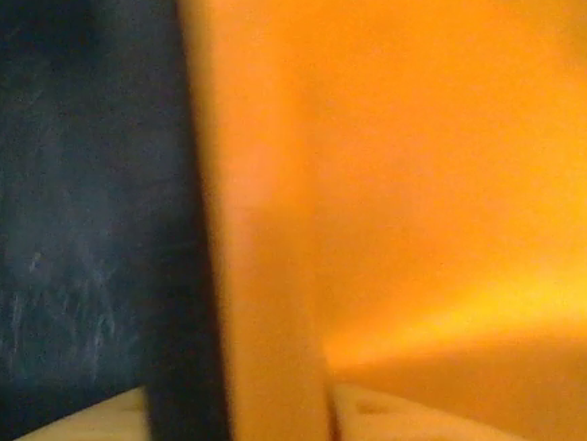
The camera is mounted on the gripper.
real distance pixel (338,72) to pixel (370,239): 43 millimeters.
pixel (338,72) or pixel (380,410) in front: Pixel (380,410).
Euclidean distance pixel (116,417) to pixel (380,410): 39 millimeters.
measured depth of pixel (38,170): 136 millimeters.
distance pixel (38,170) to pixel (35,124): 13 millimeters.
